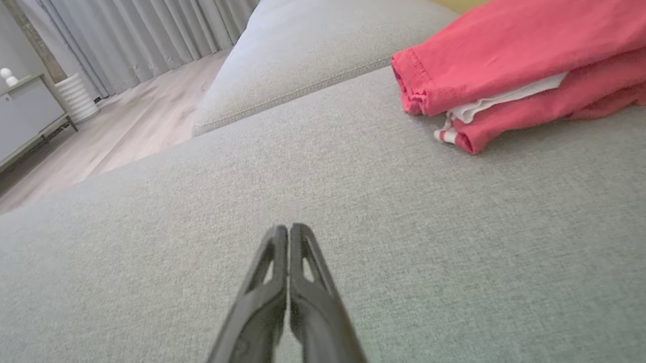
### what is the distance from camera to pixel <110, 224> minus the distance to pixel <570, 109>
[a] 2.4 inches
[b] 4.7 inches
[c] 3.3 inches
c

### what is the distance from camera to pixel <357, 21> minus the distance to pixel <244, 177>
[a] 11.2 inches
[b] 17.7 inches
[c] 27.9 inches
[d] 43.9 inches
b

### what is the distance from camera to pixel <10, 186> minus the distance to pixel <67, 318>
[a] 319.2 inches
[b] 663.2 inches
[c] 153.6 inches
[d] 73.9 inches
d

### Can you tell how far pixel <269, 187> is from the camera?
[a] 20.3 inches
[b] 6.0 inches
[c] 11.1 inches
c

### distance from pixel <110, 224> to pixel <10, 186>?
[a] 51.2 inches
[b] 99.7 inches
b

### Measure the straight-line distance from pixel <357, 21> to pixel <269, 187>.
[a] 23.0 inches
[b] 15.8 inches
a

